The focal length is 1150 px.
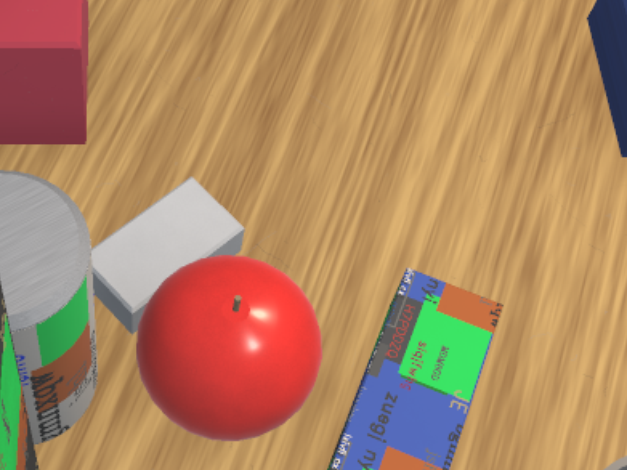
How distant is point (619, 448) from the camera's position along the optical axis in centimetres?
52.5

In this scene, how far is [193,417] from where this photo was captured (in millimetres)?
456

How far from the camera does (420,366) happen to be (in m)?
0.488

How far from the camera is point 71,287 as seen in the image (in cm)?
39.4

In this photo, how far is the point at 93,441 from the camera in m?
0.490

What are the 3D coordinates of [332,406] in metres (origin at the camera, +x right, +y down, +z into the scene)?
(0.008, 0.076, 0.515)

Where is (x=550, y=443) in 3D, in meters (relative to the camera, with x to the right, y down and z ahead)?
(0.103, 0.092, 0.522)

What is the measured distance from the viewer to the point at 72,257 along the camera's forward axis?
0.397m

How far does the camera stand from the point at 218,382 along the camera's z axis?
446 millimetres

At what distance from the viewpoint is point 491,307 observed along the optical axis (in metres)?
0.507

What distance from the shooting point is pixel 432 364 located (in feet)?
1.606
